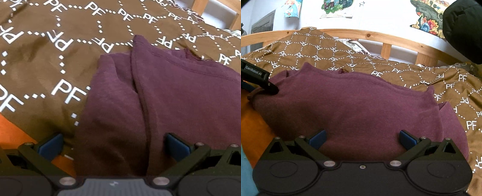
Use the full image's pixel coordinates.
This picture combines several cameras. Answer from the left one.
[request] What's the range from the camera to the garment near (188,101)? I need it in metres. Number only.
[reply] 0.209
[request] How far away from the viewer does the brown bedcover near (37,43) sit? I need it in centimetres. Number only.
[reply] 15.8
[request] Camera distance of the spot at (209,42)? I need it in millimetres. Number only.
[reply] 323
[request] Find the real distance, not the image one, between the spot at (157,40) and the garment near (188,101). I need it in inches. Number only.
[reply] 6.3
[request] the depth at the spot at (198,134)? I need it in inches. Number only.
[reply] 7.3
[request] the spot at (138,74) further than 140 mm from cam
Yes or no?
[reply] yes
